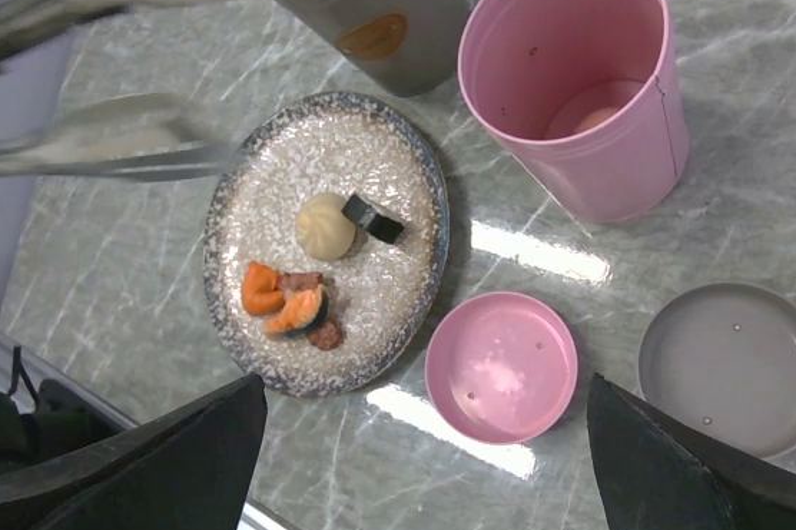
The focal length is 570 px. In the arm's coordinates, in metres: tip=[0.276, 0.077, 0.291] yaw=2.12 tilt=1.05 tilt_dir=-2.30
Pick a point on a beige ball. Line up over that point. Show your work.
Beige ball: pixel (325, 235)
Going straight down, the gripper lands at: (617, 383)
Error right in the image ≈ -0.224 m
Error up in the image ≈ 0.119 m
Image right, in the arm's axes = (cos(yaw), sin(yaw)) = (cos(2.12), sin(2.12)) = (-0.522, 0.853)
Image up, in the arm's axes = (-sin(yaw), cos(yaw)) = (-0.853, -0.522)
Move = error right × image right + error up × image up = -0.224 × (-0.522, 0.853) + 0.119 × (-0.853, -0.522) = (0.015, -0.253) m
New position = tip + move = (0.276, 0.077) + (0.015, -0.253) = (0.291, -0.176) m
Length of the move = √(0.015² + (-0.253)²) = 0.253 m
Lined up already (within 0.02 m)? 0.253 ≥ 0.02, so no
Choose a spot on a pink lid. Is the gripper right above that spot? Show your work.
Pink lid: pixel (500, 357)
Going straight down, the gripper lands at: (617, 383)
Error right in the image ≈ -0.085 m
Error up in the image ≈ 0.019 m
Image right, in the arm's axes = (cos(yaw), sin(yaw)) = (cos(2.12), sin(2.12)) = (-0.522, 0.853)
Image up, in the arm's axes = (-sin(yaw), cos(yaw)) = (-0.853, -0.522)
Move = error right × image right + error up × image up = -0.085 × (-0.522, 0.853) + 0.019 × (-0.853, -0.522) = (0.028, -0.082) m
New position = tip + move = (0.276, 0.077) + (0.028, -0.082) = (0.304, -0.005) m
Length of the move = √(0.028² + (-0.082)²) = 0.087 m
Lined up (within 0.02 m)? 0.087 ≥ 0.02, so no
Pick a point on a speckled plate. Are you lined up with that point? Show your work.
Speckled plate: pixel (341, 142)
Going straight down, the gripper lands at: (617, 383)
Error right in the image ≈ -0.236 m
Error up in the image ≈ 0.216 m
Image right, in the arm's axes = (cos(yaw), sin(yaw)) = (cos(2.12), sin(2.12)) = (-0.522, 0.853)
Image up, in the arm's axes = (-sin(yaw), cos(yaw)) = (-0.853, -0.522)
Move = error right × image right + error up × image up = -0.236 × (-0.522, 0.853) + 0.216 × (-0.853, -0.522) = (-0.061, -0.314) m
New position = tip + move = (0.276, 0.077) + (-0.061, -0.314) = (0.215, -0.237) m
Length of the move = √((-0.061)² + (-0.314)²) = 0.320 m
Lined up (within 0.02 m)? 0.320 ≥ 0.02, so no
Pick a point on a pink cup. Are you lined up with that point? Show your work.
Pink cup: pixel (561, 56)
Going straight down, the gripper lands at: (617, 383)
Error right in the image ≈ -0.017 m
Error up in the image ≈ 0.213 m
Image right, in the arm's axes = (cos(yaw), sin(yaw)) = (cos(2.12), sin(2.12)) = (-0.522, 0.853)
Image up, in the arm's axes = (-sin(yaw), cos(yaw)) = (-0.853, -0.522)
Move = error right × image right + error up × image up = -0.017 × (-0.522, 0.853) + 0.213 × (-0.853, -0.522) = (-0.173, -0.126) m
New position = tip + move = (0.276, 0.077) + (-0.173, -0.126) = (0.103, -0.049) m
Length of the move = √((-0.173)² + (-0.126)²) = 0.214 m
Lined up (within 0.02 m)? 0.214 ≥ 0.02, so no
